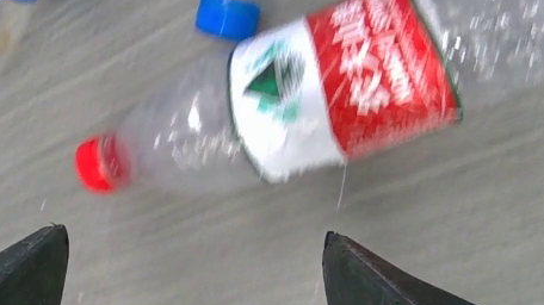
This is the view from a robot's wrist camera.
(1) Should a person facing the camera turn left to look at the red cap @ (92, 172)?
A) no
B) yes
Solution: A
(2) If a crop mistakenly cut the bottle @ (365, 74) out of the photo, which half was removed, right or left?
A) right
B) left
Solution: A
(3) If the red cap @ (92, 172) swapped spots with whatever lies at the centre of the frame, would the red cap @ (92, 172) head right or left?
A) left
B) right
Solution: B
(4) Suppose the camera were aimed squarely at the blue cap @ (226, 14). Which way, right or left, should it pan to center the bottle @ (365, 74)?
A) left
B) right
Solution: B
